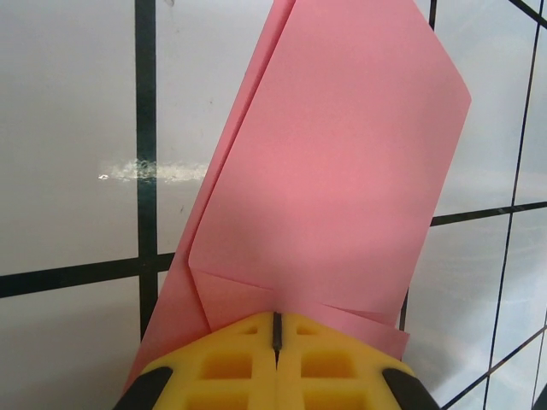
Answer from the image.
Could you figure out which of point (x=366, y=248) and point (x=346, y=356) is farther away?
a. point (x=366, y=248)
b. point (x=346, y=356)
=> a
Camera-to-point (x=355, y=172) range?
a. 39.5 centimeters
b. 75.9 centimeters
c. 10.7 centimeters
d. 20.6 centimeters
=> c
quick check: point (x=527, y=191) or point (x=336, y=182) closer to cam?
a. point (x=527, y=191)
b. point (x=336, y=182)
=> b
What depth would a depth sensor at the camera report for point (x=421, y=148)?
a. 8.5 centimeters
b. 12.7 centimeters
c. 5.7 centimeters
d. 3.8 centimeters
=> b
How far away from the viewer does point (x=238, y=154) sit?
a. 8.1 centimeters
b. 12.1 centimeters
=> a
Please compute the straight-line distance between point (x=421, y=148) and point (x=336, y=182).
a. 4.7 centimeters
b. 2.3 centimeters
=> a
Estimate, in the real 3D scene, the distance from point (x=355, y=172) to point (x=366, y=248).
a. 2.7 centimeters
b. 4.3 centimeters
=> a
